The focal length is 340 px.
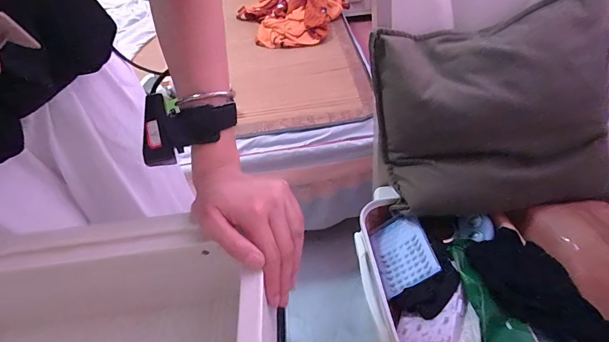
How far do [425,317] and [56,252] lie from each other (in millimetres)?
460

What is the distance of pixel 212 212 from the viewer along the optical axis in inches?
11.95

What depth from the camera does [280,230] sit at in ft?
1.028

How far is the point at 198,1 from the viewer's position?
308 mm

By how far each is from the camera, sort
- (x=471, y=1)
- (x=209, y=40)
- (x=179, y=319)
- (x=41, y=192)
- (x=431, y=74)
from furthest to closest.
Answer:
(x=471, y=1) > (x=431, y=74) > (x=41, y=192) > (x=179, y=319) > (x=209, y=40)

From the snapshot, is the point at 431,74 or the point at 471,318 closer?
the point at 471,318

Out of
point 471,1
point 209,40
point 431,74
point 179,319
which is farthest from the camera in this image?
point 471,1

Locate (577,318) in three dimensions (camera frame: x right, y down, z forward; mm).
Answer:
(349, 189, 424)

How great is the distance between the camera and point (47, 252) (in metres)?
0.348

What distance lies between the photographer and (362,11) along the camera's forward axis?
6.532ft

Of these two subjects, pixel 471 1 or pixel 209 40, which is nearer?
pixel 209 40

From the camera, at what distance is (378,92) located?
0.554 meters

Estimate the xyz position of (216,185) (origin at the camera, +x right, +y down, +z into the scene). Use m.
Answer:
(-0.079, 0.013, 0.317)

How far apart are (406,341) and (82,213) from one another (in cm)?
49.0

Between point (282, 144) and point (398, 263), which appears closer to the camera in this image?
point (398, 263)

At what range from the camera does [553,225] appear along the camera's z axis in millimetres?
514

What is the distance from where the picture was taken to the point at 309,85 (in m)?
0.991

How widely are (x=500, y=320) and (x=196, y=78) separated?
484mm

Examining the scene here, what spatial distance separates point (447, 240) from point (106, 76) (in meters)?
0.573

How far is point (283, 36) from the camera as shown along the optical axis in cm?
118.7

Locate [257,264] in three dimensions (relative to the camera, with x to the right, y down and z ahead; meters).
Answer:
(-0.039, 0.080, 0.296)

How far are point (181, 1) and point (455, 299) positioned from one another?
49.4cm

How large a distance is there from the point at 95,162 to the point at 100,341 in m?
0.223
